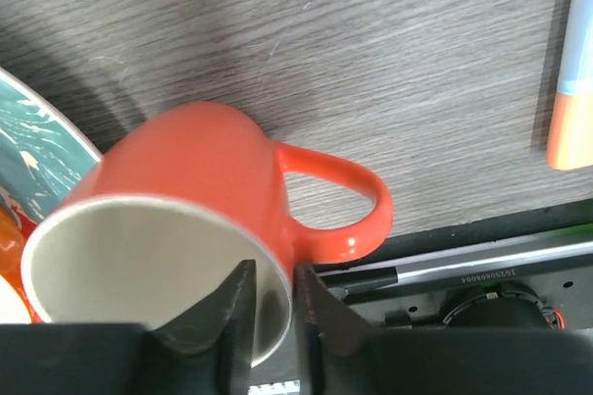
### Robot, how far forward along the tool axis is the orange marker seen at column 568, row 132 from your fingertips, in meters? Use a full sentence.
Projected onto the approach axis, the distance from the fingertips to the orange marker seen at column 568, row 132 comes to 0.064 m.

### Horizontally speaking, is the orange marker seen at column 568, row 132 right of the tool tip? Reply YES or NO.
YES

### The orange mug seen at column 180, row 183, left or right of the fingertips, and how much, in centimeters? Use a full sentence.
The off-center distance of the orange mug seen at column 180, row 183 from the gripper centerline is 2.5 cm left.

